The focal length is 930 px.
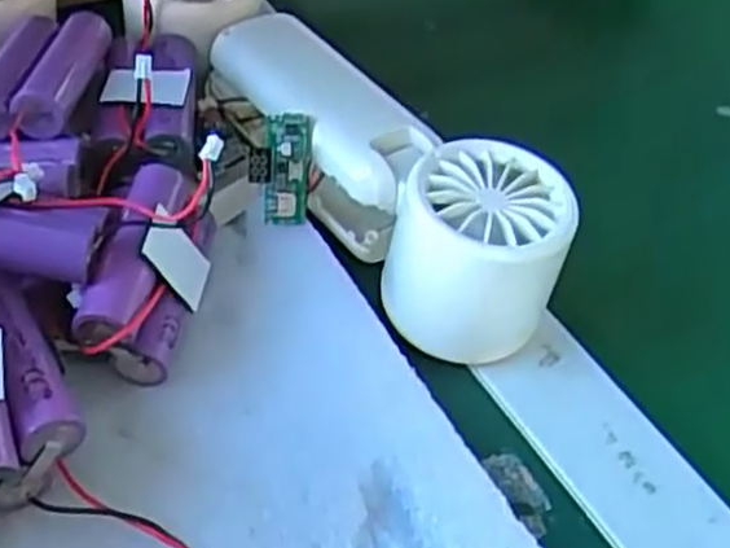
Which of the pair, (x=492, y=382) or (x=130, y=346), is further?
(x=492, y=382)

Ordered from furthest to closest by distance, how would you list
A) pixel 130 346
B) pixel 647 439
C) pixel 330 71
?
pixel 330 71 > pixel 647 439 > pixel 130 346

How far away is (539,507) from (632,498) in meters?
0.031

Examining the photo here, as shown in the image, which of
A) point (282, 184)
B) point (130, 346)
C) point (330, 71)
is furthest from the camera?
point (330, 71)

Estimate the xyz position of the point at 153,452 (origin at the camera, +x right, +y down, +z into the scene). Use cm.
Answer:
(-6.2, 5.2, 27.0)

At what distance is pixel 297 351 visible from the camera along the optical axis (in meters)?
0.297

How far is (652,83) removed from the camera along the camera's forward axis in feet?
6.373

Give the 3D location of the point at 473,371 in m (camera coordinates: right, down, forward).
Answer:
(0.036, 0.033, 0.314)

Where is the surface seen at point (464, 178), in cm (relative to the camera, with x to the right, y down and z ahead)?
(3.1, -3.0, 29.7)

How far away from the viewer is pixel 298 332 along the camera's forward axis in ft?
0.994

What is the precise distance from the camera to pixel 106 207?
0.283 m

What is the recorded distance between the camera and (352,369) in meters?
0.293

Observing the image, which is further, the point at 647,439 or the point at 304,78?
the point at 304,78

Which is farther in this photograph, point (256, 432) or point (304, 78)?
point (304, 78)

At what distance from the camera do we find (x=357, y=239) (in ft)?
1.102

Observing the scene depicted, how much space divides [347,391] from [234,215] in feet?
0.315

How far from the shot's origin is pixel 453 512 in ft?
0.872

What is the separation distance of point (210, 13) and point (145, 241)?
5.08 inches

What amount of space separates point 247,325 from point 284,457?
0.168ft

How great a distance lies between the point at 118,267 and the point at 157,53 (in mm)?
125

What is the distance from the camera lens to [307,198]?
33.7cm

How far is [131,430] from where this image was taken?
10.81 inches
